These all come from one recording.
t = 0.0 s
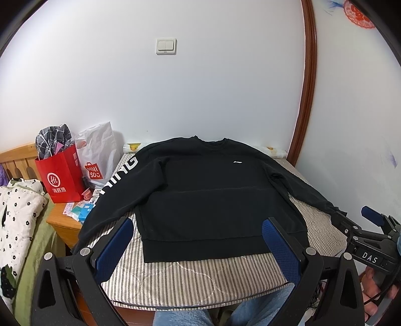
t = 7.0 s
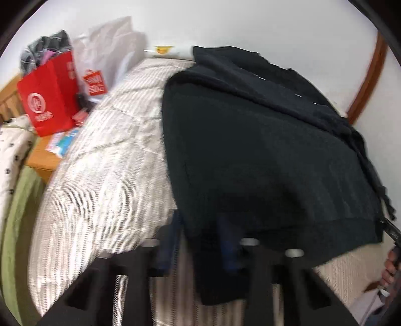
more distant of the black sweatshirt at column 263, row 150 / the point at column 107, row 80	the point at column 107, row 80
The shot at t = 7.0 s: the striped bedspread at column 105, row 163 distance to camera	14 cm
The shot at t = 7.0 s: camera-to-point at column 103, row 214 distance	12 cm
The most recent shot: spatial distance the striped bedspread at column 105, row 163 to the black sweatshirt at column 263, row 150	18 cm
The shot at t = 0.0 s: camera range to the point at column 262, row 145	83 cm
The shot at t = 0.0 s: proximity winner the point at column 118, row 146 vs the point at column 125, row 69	the point at column 125, row 69
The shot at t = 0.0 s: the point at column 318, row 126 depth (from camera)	64 cm
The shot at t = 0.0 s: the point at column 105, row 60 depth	47 cm
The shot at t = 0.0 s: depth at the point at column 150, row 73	56 cm
